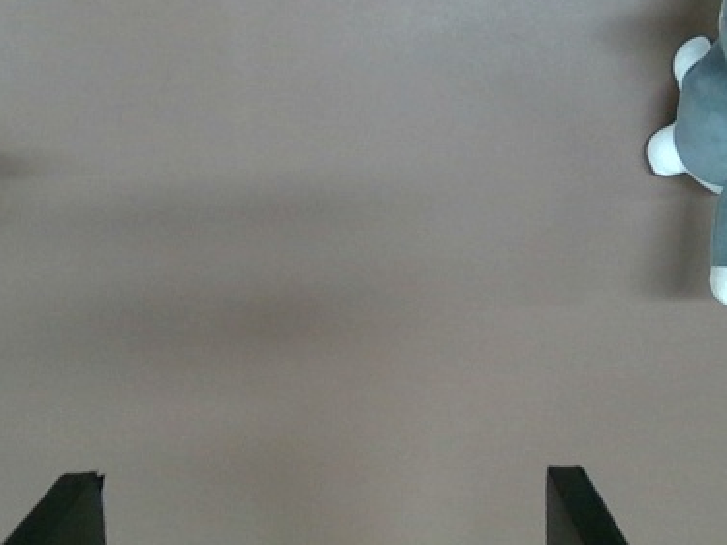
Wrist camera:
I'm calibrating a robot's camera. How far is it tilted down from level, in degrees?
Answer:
75 degrees.
